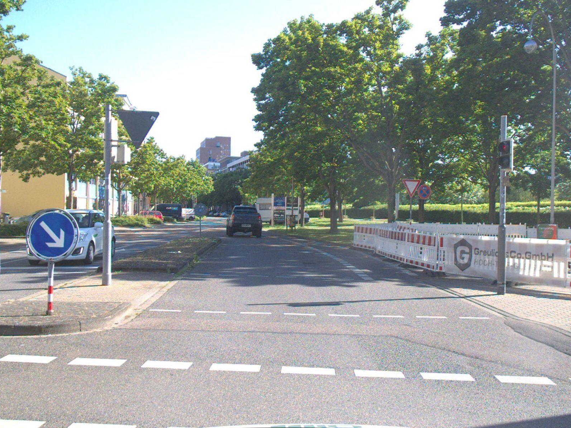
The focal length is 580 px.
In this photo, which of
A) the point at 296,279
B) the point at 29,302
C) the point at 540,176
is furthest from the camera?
the point at 540,176

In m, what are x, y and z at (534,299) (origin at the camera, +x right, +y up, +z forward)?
(4.56, -1.49, 10.55)

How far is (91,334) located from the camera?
6959 mm

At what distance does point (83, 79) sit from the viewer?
42.2 m

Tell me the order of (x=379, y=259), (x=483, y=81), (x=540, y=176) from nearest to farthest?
(x=379, y=259) < (x=483, y=81) < (x=540, y=176)

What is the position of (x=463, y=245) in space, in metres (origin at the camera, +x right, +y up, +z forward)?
(4.56, -0.78, 14.81)

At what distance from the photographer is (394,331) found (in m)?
7.62

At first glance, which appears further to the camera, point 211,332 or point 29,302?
point 29,302

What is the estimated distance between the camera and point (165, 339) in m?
6.64

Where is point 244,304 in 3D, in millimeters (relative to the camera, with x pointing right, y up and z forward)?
(-681, -1435, 9647)

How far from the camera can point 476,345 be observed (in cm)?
681

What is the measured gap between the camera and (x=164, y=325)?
7.57m

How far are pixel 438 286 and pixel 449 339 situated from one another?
5.53 metres

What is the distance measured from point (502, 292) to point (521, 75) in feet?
68.6

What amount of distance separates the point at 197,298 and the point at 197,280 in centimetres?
250

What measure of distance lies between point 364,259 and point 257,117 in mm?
21806

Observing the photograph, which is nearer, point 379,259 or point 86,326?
point 86,326

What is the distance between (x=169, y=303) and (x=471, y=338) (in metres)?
4.75

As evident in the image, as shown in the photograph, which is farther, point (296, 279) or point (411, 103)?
point (411, 103)

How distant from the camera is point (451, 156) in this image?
45157mm

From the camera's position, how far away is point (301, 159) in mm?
39222

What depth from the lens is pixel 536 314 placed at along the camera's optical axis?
8.93 m

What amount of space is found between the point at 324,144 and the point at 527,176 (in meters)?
14.9
